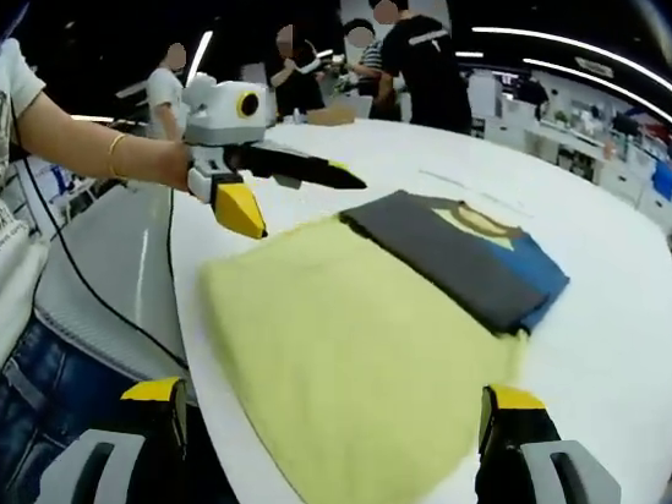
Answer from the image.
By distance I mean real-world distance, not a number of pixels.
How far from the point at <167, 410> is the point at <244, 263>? 11.5 inches
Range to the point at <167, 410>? 2.5 inches
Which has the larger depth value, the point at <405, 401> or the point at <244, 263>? the point at <244, 263>
